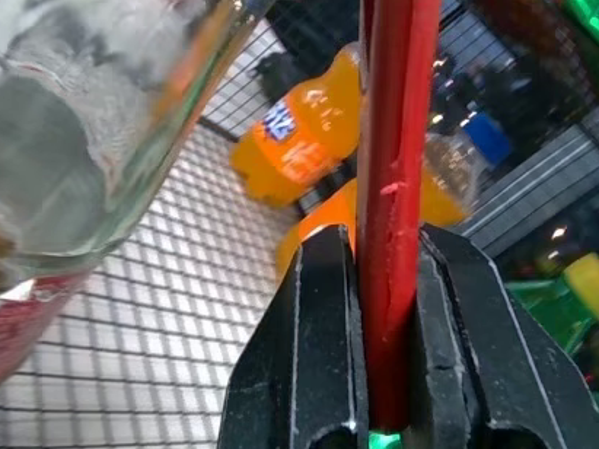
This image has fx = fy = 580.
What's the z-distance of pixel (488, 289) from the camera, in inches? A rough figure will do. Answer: Close to 3 inches.
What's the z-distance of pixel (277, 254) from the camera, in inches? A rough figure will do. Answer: Close to 15 inches.
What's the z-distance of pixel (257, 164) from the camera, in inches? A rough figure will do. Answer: Close to 15 inches.
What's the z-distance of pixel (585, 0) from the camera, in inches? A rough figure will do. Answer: Close to 6 inches.
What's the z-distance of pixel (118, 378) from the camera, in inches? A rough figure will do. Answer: Close to 9 inches.
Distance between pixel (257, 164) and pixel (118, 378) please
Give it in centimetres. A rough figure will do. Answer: Best guess: 19 centimetres.
